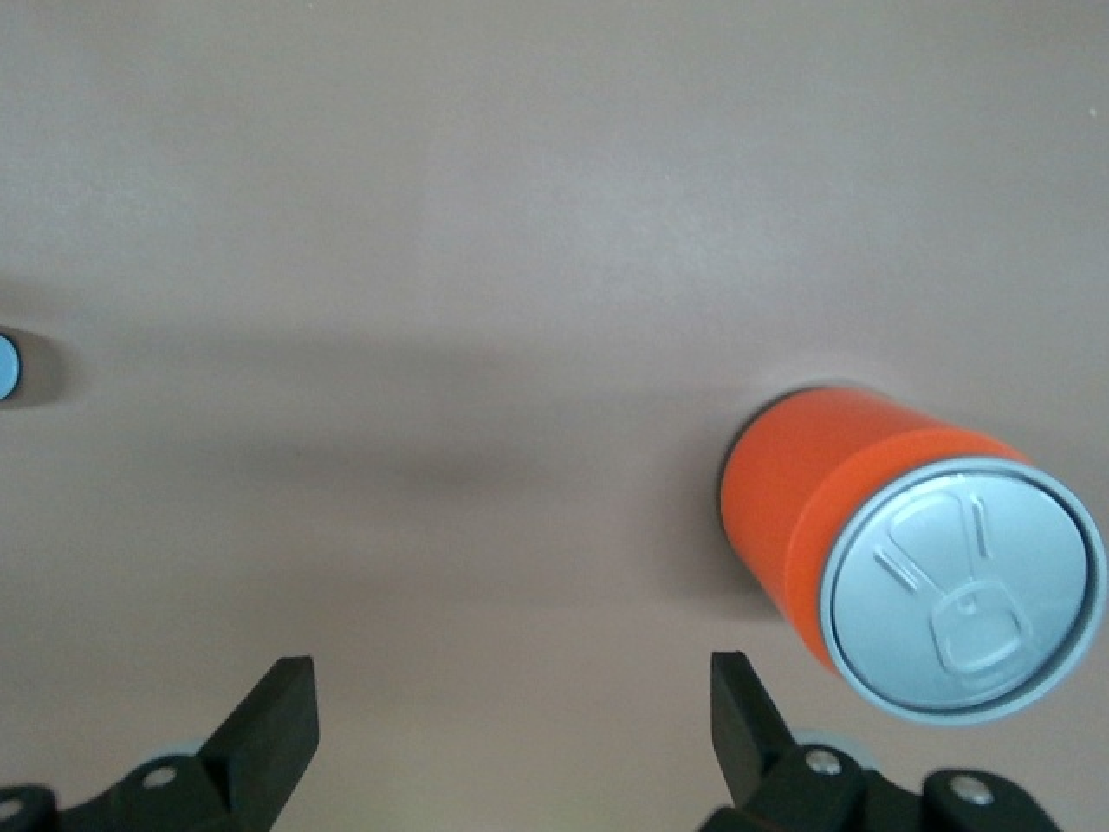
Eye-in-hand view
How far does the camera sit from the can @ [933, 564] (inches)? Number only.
14.9

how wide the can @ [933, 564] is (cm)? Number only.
16.4

